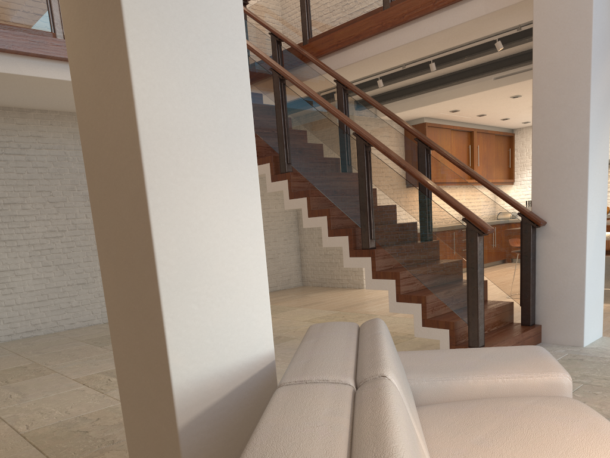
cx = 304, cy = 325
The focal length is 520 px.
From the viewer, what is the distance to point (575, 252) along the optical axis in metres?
4.23

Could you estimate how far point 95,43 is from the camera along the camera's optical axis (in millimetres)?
1645

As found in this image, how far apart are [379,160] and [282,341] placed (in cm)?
207

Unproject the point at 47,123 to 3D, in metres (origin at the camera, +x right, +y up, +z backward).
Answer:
(-3.33, 2.61, -6.71)

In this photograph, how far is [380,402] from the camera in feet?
4.08

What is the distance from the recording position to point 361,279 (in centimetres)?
893

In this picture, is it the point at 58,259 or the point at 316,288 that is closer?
the point at 58,259

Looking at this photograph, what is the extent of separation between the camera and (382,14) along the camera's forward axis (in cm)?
528

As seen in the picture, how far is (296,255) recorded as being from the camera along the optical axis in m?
9.87

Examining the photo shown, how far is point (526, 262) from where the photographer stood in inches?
175

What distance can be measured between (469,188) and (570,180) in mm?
854

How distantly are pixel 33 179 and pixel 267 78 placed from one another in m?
3.53

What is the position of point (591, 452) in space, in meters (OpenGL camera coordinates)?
(0.88, -0.39, -1.60)

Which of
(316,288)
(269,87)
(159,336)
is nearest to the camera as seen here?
(159,336)

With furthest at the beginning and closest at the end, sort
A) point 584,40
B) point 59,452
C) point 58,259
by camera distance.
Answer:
point 58,259
point 584,40
point 59,452

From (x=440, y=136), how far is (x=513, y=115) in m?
1.43

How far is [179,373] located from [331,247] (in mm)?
7782

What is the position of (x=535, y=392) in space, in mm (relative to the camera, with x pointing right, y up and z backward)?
(981, -284, -2212)

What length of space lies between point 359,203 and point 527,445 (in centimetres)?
317

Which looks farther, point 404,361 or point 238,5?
point 404,361

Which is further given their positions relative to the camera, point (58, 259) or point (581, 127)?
point (58, 259)

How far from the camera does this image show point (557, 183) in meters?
4.23

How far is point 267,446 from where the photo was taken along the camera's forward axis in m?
1.08
